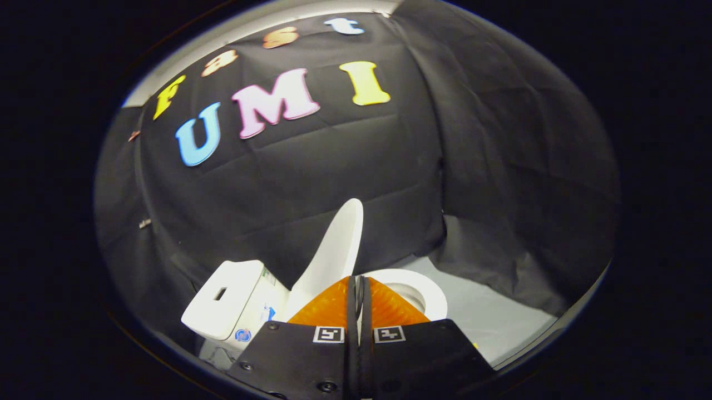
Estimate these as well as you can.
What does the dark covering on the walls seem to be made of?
It seems to be made of fabric, since it hangs with creases and folds.
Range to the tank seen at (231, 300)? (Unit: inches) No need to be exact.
11 in
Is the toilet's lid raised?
Yes, it's up.
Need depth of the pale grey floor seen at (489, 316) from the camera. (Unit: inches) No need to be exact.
18 in
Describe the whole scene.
A wide, round fisheye view shows a white toilet on a grey floor, in front of walls draped in black. Colourful letters on the back wall spell "Fast UMI". At the bottom, a black gripper with orange parts and square black-and-white markers reaches into view.
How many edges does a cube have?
Twelve edges.
